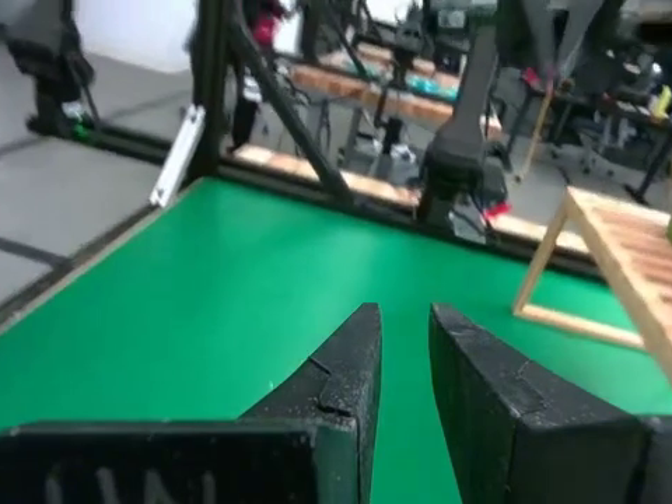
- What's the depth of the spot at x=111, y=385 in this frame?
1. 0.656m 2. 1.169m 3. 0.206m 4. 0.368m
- 4
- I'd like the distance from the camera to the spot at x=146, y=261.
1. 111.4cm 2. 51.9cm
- 2
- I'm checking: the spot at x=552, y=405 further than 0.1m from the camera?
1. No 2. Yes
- 1
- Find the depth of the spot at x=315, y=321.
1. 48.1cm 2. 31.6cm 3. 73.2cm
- 1
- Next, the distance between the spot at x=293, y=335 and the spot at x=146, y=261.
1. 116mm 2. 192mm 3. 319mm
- 2
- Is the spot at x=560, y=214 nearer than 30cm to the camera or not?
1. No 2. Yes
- 1
